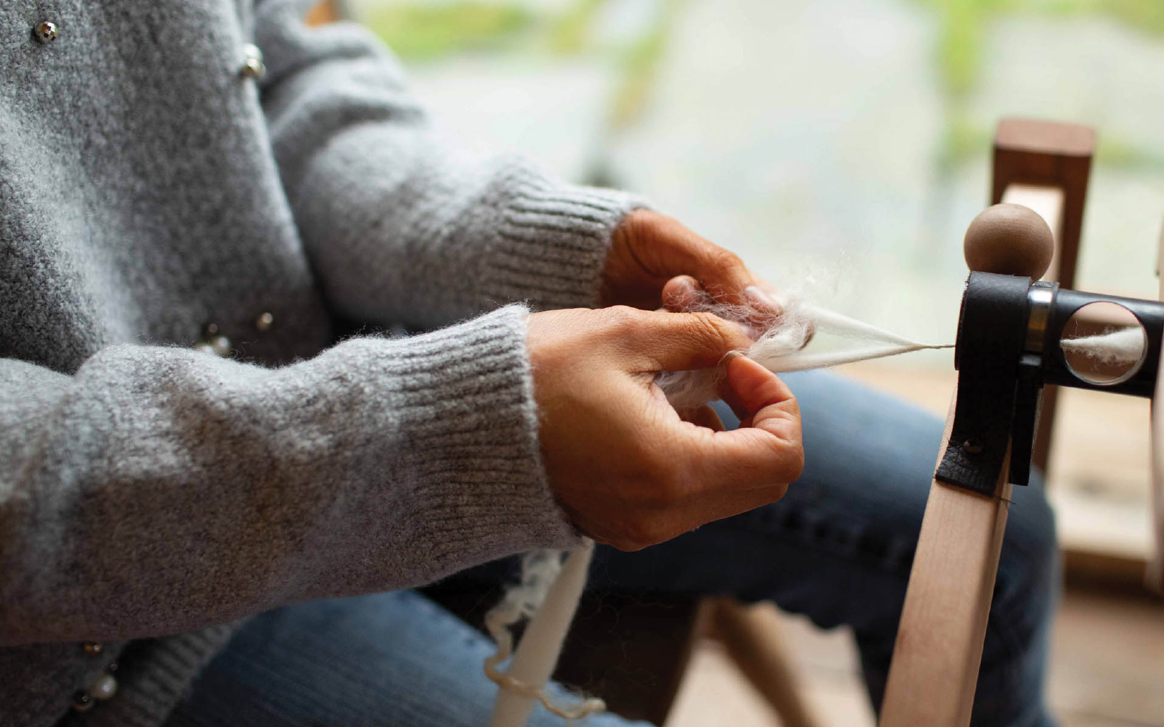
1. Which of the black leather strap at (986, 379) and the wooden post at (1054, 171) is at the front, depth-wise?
Going with the black leather strap.
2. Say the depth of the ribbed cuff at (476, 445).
It's 43.9 cm away.
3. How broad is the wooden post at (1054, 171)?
Probably around 4.1 cm.
